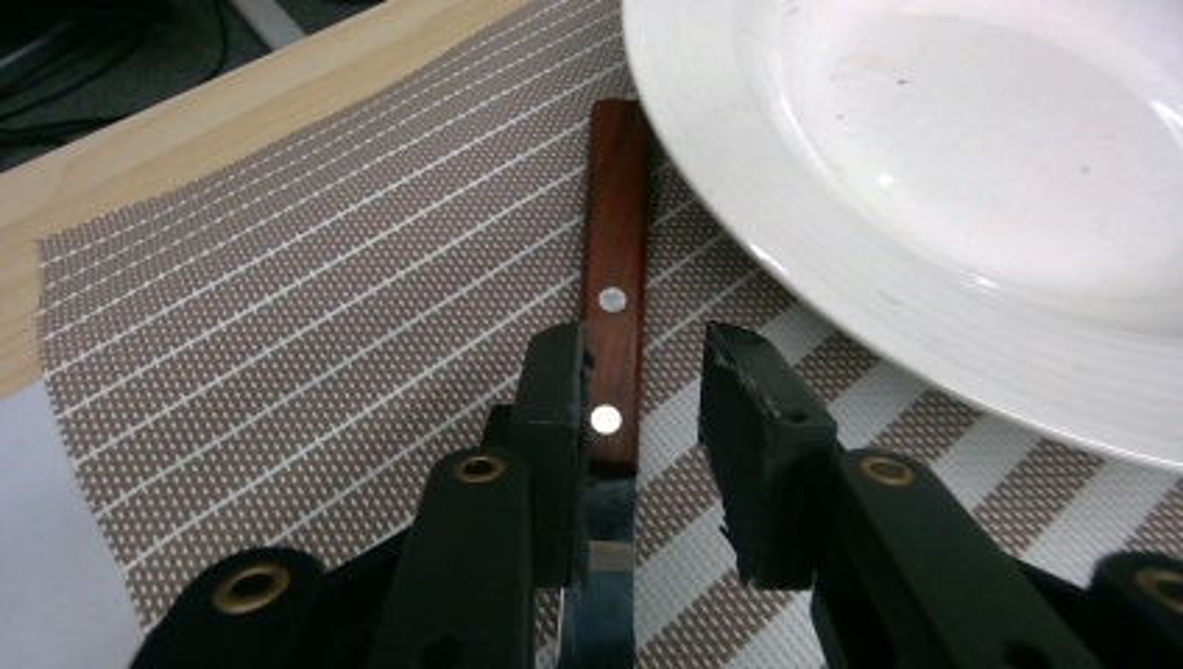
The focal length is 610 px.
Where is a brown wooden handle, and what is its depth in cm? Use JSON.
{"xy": [618, 171], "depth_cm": 13.5}
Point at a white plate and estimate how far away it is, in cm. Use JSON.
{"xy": [924, 146], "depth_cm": 15.4}
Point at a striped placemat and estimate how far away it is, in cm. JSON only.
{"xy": [294, 313], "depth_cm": 13.9}
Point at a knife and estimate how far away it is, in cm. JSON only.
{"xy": [598, 636], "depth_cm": 8.8}
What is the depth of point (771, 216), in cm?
11.2
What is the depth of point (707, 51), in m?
0.135
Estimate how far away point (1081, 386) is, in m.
0.099
